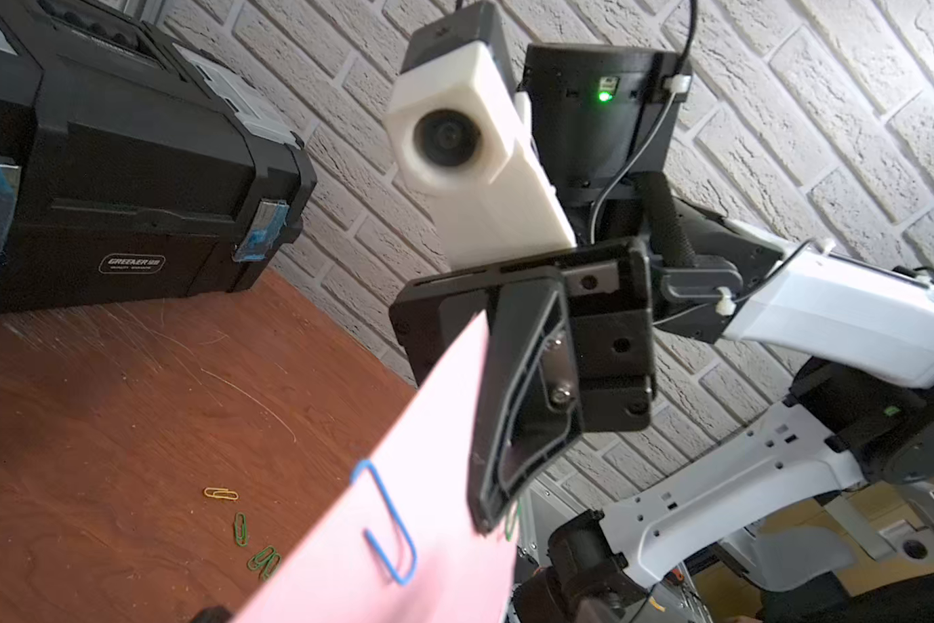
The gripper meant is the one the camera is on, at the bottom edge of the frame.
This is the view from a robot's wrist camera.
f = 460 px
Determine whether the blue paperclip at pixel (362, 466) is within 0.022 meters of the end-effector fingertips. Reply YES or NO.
NO.
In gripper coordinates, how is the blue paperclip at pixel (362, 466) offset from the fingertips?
Left 0.008 meters, up 0.030 meters and forward 0.008 meters.
